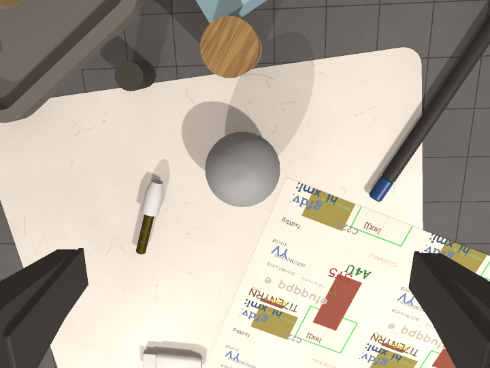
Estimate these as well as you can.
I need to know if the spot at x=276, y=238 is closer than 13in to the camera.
yes
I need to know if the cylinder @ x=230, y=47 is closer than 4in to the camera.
no
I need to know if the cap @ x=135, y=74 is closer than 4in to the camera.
no
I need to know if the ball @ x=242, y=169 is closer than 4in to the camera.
no
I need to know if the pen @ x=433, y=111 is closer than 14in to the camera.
yes
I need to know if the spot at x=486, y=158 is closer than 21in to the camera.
yes
